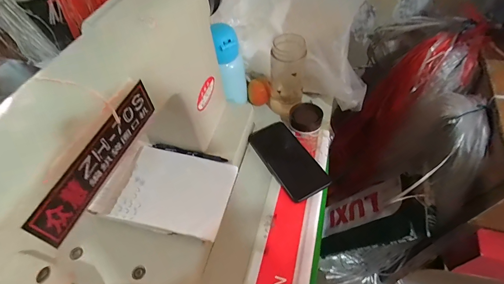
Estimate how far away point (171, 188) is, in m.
0.44
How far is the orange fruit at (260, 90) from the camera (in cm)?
62.8
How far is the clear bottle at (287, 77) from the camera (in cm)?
55.9
